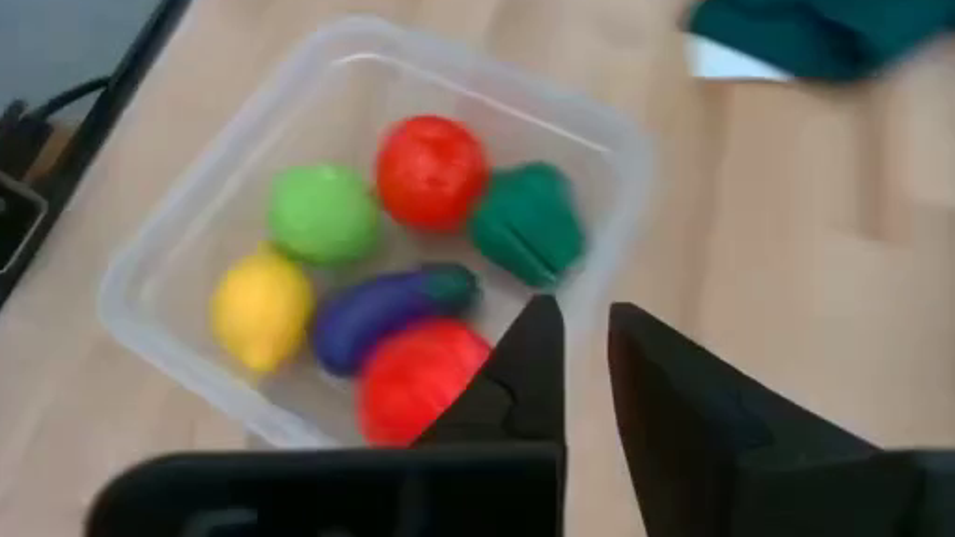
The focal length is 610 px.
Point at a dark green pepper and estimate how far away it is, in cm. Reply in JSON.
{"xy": [523, 224], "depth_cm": 25.1}
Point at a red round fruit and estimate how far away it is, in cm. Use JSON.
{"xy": [433, 168], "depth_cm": 26.3}
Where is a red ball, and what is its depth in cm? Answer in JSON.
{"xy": [424, 364], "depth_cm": 21.5}
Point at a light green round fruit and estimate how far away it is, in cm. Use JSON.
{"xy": [325, 211], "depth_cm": 24.7}
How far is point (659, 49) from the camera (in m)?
0.343
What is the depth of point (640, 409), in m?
0.088
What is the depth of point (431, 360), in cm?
21.5
